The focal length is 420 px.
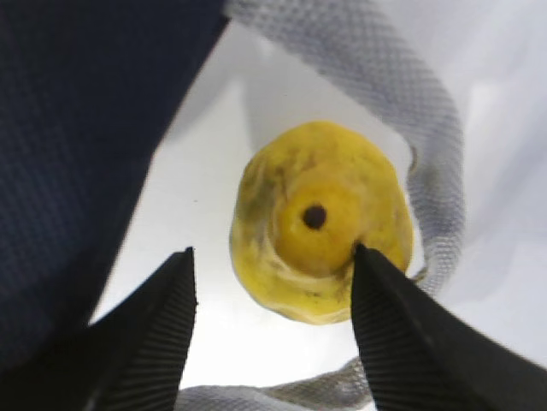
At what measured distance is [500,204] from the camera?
0.18m

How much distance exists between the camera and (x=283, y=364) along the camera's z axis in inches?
8.20

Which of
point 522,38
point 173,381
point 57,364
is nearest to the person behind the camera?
point 57,364

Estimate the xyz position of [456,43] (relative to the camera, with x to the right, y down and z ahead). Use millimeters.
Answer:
(75, -60, 174)

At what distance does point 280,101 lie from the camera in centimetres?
18.4

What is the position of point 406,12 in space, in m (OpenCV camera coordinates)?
(0.054, -0.073, 0.174)

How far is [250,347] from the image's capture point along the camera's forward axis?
208 millimetres

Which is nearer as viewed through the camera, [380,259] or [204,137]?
[380,259]

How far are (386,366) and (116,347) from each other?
2.21 inches

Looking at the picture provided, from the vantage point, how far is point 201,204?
0.20 m

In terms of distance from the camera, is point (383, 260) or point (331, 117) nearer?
point (383, 260)

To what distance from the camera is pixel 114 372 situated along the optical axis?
0.215 feet

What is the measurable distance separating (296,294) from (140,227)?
10.0 cm

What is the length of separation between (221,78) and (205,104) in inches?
0.52

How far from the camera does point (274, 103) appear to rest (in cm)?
18.4

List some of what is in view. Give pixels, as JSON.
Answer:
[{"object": "grey webbing handle", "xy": [419, 120]}, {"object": "pear", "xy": [318, 221]}]

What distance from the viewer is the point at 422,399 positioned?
71 mm

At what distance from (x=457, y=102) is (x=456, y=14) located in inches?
1.37
